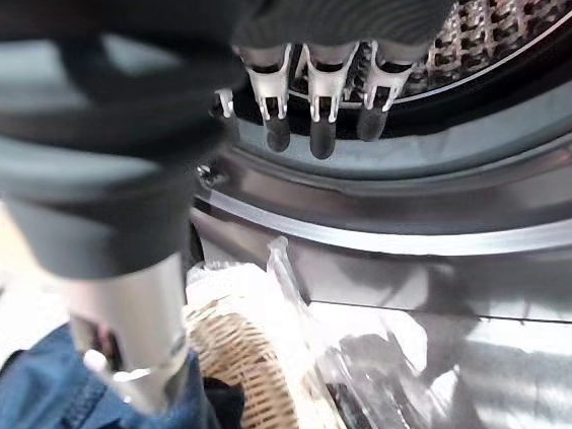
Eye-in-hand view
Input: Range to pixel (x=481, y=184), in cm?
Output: approximately 23.7 centimetres
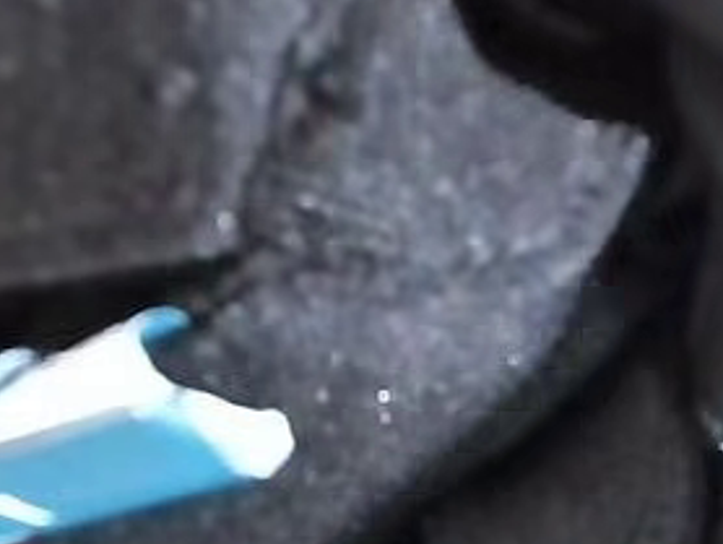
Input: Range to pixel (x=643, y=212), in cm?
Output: approximately 8.2 centimetres
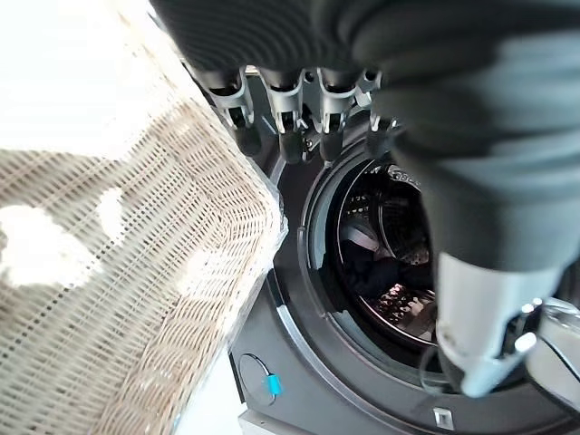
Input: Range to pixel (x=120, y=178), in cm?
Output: approximately 28.5 centimetres
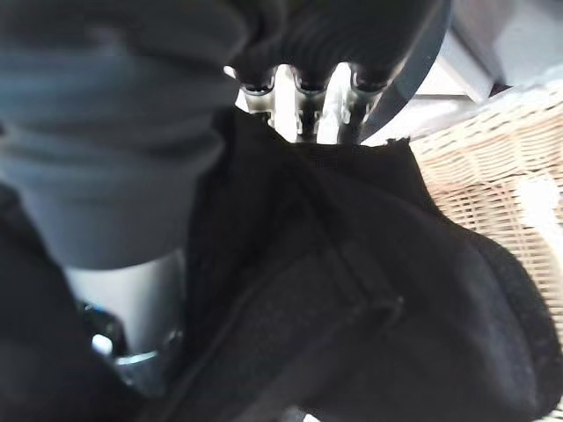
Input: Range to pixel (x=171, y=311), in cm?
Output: approximately 7.0 centimetres
